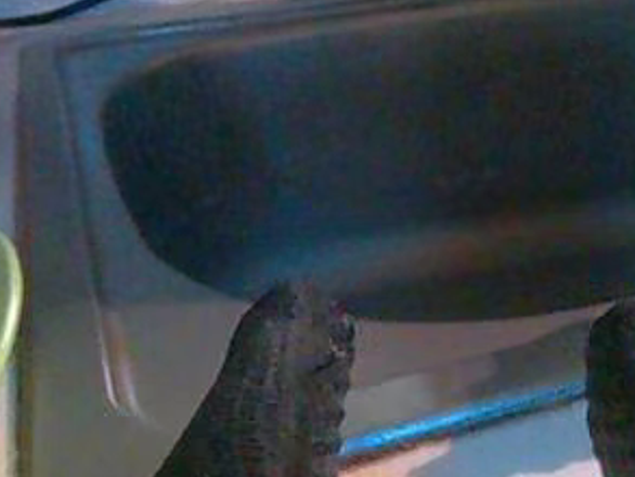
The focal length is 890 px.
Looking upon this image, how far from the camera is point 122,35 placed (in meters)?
0.521

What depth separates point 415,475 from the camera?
163 millimetres

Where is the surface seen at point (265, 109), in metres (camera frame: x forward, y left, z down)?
(0.534, 0.030, -0.076)

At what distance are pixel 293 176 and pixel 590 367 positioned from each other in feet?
1.521

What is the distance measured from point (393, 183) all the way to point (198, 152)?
0.438ft

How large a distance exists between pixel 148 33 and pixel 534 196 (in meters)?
0.277

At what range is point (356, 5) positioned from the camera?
56.3 centimetres

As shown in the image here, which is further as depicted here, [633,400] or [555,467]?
[555,467]

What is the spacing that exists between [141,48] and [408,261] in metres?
0.215

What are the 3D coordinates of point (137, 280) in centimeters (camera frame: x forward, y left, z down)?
(25.3, 5.1, 1.3)

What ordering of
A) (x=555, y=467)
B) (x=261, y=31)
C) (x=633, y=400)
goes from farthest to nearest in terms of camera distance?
1. (x=261, y=31)
2. (x=555, y=467)
3. (x=633, y=400)

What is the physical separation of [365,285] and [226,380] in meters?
0.488

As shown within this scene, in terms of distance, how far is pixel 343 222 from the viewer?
572mm

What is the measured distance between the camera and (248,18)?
550 mm

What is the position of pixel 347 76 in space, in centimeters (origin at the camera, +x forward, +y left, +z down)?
(54.4, -2.0, -9.8)

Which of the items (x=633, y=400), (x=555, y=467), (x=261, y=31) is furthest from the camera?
(x=261, y=31)

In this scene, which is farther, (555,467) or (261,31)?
(261,31)

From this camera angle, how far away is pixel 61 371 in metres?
0.209

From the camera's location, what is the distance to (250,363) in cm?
8.2

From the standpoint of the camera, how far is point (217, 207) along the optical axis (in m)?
0.527

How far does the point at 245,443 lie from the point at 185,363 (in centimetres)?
14.1

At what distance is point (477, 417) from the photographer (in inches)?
6.81
